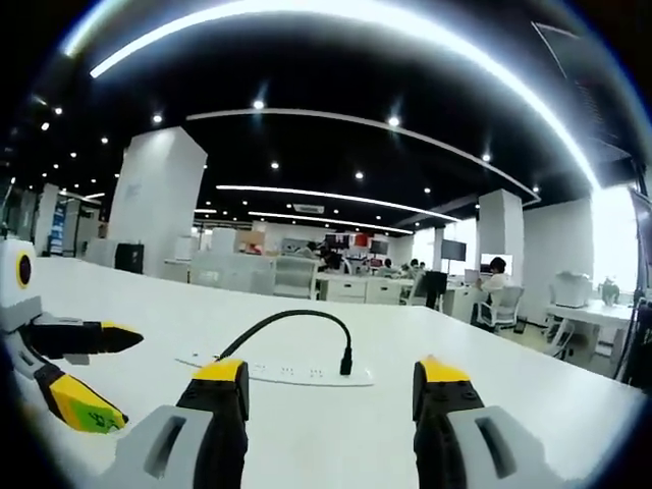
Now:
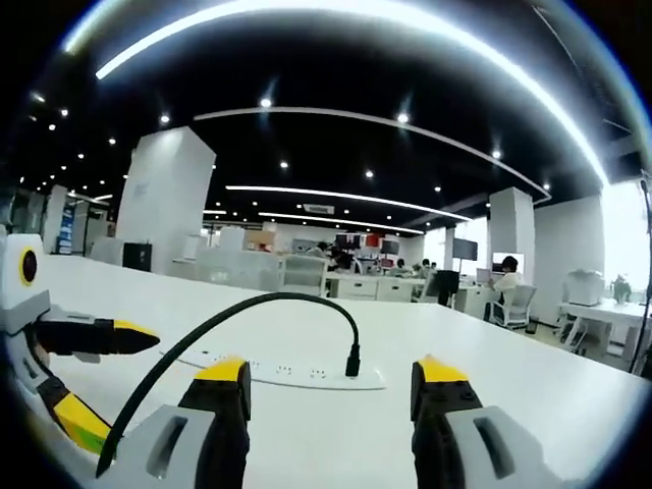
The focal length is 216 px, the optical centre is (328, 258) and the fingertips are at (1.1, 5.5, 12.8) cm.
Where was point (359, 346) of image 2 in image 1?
[351, 349]
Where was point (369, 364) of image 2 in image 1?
[360, 364]
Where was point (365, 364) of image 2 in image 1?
[356, 364]
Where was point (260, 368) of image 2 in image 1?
[265, 370]
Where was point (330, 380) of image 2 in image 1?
[326, 378]
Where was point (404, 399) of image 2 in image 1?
[406, 400]
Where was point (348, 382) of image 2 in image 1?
[341, 380]
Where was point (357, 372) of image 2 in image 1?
[349, 371]
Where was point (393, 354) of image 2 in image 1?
[384, 355]
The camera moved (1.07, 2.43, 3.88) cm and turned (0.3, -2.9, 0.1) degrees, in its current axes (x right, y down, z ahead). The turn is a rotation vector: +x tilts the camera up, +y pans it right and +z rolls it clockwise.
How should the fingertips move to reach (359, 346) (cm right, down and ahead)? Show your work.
In image 1: (351, 349)
Lens distortion: small
Corrected for the turn = (351, 349) rotated by (-0.3, 2.9, -0.1) degrees = (362, 351)
Shift in y = 351 − 346 = 5 px, too small to triangulate
Estimated depth ≈ 24.8 cm
Right of the camera ≈ 3.8 cm
Down from the camera ≈ 10.9 cm
From the fingertips = (right, down, depth) − fingertips = (3.8, 10.9, 24.8) − (1.1, 5.5, 12.8) = (2.7, 5.4, 12.0) cm
If I closed now, would that point be between the fingertips? no
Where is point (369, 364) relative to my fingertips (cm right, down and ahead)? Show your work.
In image 1: (360, 364)
Lens distortion: small
Corrected for the turn = (360, 364) rotated by (-0.3, 2.9, -0.1) degrees = (372, 366)
Shift in x = 372 − 369 = 3 px, too small to triangulate
Estimated depth ≈ 29.4 cm
Right of the camera ≈ 6.1 cm
Down from the camera ≈ 16.0 cm
From the fingertips = (right, down, depth) − fingertips = (6.1, 16.0, 29.4) − (1.1, 5.5, 12.8) = (5.0, 10.5, 16.6) cm
If I closed now, would that point be between the fingertips? no
